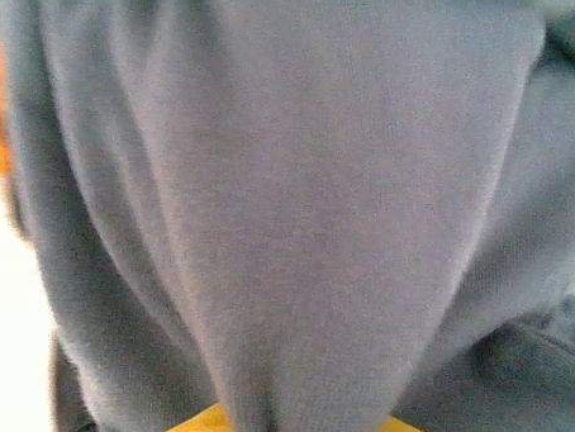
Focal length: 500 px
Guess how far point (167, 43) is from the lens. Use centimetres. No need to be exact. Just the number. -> 12
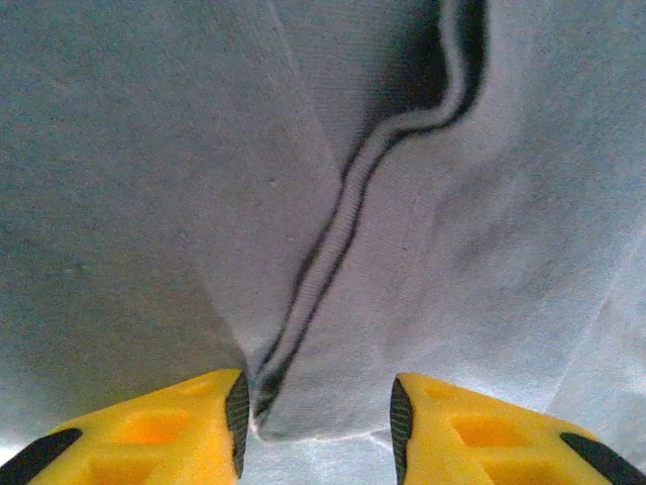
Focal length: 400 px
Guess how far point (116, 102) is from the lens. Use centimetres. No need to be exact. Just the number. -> 6
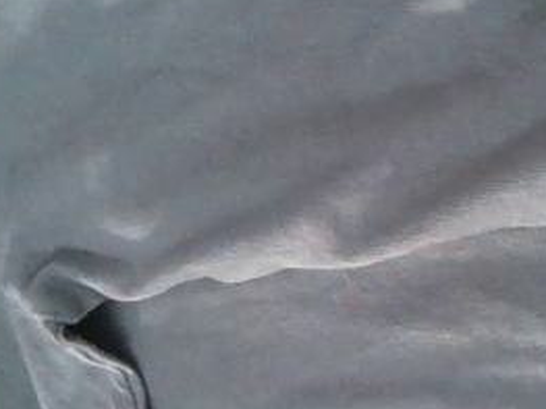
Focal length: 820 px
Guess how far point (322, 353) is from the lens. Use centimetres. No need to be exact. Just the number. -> 24
